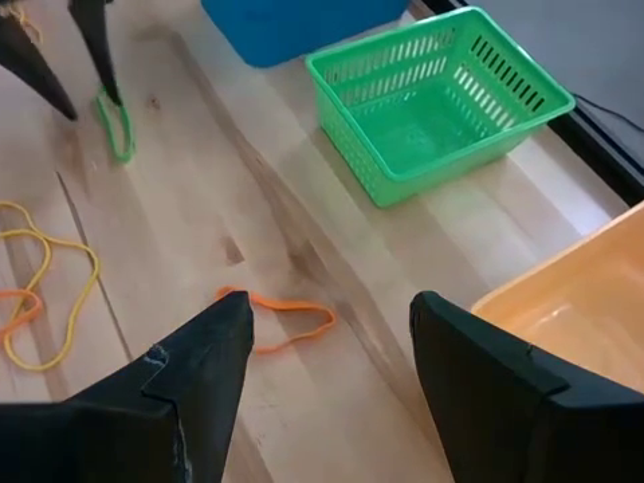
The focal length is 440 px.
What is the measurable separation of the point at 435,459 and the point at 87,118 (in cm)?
32.6

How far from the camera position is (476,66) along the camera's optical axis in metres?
0.347

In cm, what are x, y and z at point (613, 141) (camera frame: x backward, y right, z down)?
(-34.0, 22.0, -7.6)

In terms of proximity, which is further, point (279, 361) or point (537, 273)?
point (279, 361)

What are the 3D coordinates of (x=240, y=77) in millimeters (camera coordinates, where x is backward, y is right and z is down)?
(-352, -67, -134)

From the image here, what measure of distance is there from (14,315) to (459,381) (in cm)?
26.3

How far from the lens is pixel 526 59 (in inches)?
12.32

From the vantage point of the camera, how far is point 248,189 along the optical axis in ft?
0.999

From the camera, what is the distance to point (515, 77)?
1.064ft

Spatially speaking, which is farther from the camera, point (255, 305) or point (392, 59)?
point (392, 59)

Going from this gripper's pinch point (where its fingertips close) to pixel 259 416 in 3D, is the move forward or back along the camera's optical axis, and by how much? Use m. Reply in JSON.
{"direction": "forward", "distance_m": 0.129}

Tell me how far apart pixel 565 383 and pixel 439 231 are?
0.246 m

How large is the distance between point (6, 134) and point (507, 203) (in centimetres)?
36.8

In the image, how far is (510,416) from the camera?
0.069 metres

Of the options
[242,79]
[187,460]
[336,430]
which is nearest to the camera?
[187,460]

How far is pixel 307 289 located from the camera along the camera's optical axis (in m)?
0.276

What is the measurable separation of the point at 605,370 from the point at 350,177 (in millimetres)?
200

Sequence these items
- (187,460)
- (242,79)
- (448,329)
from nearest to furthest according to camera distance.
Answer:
(187,460), (448,329), (242,79)

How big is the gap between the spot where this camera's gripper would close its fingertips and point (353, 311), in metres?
0.166

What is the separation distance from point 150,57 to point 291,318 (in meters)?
0.250

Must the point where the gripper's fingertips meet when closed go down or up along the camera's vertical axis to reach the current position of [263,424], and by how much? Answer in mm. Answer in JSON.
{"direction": "down", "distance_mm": 82}

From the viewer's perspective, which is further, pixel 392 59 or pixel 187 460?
pixel 392 59

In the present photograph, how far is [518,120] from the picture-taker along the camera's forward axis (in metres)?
0.332

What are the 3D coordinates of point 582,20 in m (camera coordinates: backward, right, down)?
(-1.852, 1.082, -0.917)

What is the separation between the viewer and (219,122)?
1.077 feet

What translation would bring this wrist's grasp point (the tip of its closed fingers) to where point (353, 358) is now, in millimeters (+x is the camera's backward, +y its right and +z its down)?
(-150, 14, 52)

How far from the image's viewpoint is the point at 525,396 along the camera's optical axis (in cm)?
6.5
